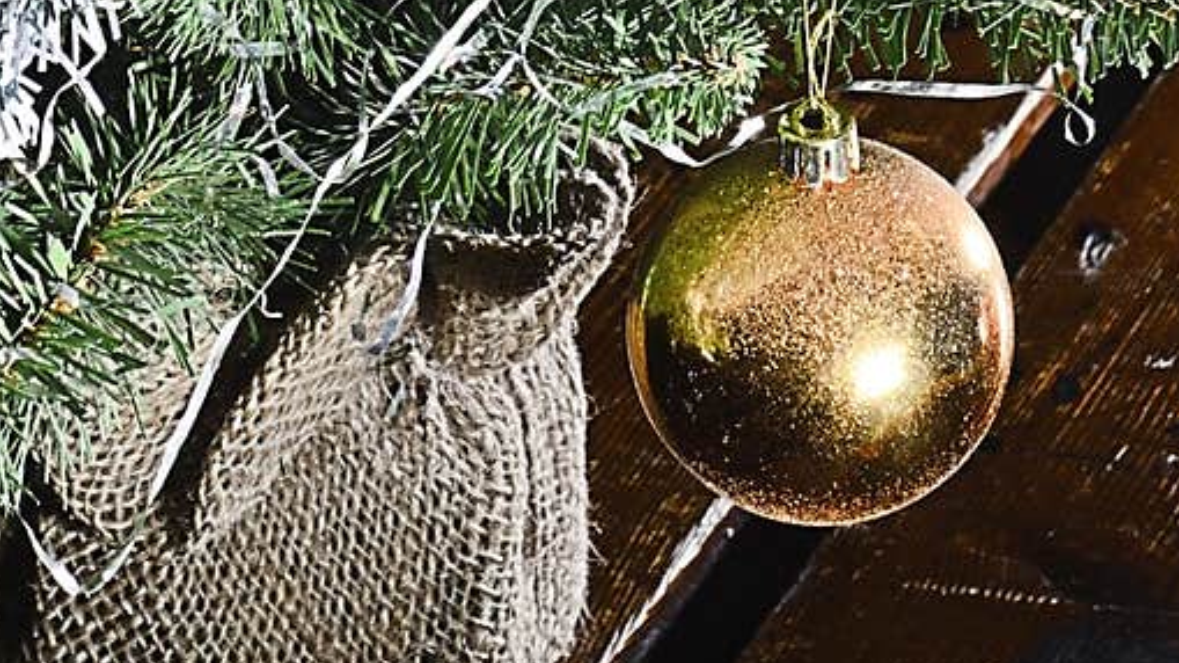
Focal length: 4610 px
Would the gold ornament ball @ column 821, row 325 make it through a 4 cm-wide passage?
no
